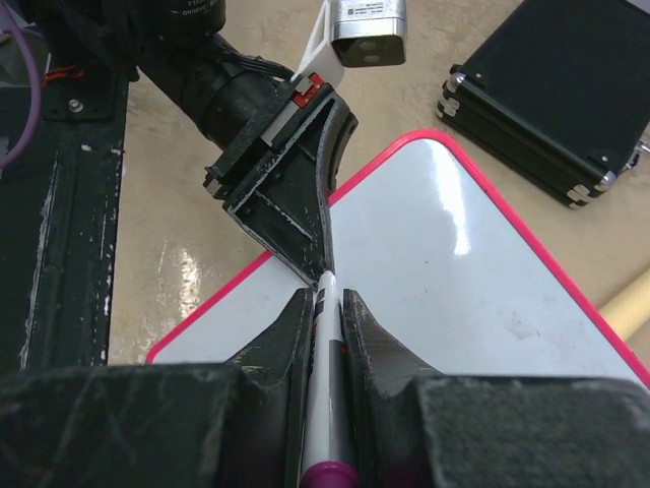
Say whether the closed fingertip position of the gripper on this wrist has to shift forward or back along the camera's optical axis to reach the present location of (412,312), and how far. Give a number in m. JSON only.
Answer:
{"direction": "forward", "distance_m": 0.102}

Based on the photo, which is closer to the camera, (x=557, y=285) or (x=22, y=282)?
(x=557, y=285)

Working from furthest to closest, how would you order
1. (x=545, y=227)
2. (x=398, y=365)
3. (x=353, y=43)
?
1. (x=545, y=227)
2. (x=353, y=43)
3. (x=398, y=365)

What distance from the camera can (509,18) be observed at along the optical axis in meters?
0.49

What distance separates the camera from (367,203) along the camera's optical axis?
0.835 feet

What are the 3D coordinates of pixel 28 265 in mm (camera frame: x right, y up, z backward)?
(-281, -14, -364)

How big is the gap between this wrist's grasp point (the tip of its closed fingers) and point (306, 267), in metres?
0.11

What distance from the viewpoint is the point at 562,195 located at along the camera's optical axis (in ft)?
1.48

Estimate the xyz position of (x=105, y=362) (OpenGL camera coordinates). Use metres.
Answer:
(-0.199, -0.098, -0.345)

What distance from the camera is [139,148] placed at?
0.43 metres

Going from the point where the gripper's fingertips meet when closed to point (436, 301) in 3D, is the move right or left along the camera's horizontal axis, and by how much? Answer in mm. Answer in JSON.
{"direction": "right", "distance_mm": 65}

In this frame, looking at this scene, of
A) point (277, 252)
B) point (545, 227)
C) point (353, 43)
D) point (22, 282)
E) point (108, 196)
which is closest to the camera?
point (353, 43)

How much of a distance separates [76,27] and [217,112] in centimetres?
12.8

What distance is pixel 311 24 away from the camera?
1.736 feet

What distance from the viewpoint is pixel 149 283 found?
0.38 metres

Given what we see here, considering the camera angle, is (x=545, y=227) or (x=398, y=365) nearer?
(x=398, y=365)

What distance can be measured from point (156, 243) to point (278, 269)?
7.25 inches

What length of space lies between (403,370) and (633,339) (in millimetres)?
443

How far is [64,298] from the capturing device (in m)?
0.36

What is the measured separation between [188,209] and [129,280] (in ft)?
0.29

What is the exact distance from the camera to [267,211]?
0.26 m

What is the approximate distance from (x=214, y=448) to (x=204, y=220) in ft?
1.31

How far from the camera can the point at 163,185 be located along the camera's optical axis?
1.369 feet

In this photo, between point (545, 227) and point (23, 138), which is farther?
point (545, 227)

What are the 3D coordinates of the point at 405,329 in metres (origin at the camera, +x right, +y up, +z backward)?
(0.046, -0.050, -0.252)

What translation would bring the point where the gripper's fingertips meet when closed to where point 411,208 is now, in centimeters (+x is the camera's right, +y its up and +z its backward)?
(5.0, 4.4, -9.9)

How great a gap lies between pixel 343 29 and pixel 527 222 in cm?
32.3
